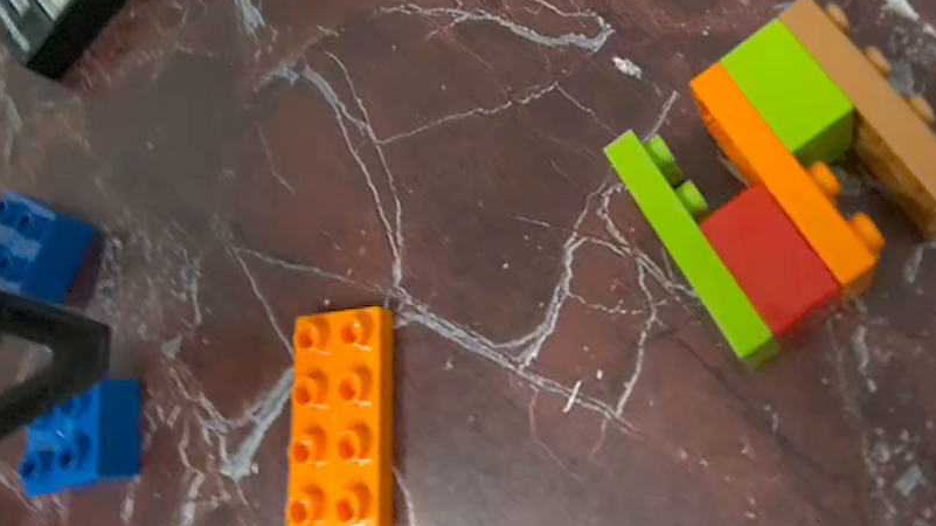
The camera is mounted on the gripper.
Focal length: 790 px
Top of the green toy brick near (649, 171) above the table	1.3 in
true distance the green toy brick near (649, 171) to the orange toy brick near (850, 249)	2.1 in
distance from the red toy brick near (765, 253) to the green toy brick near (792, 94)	1.6 in
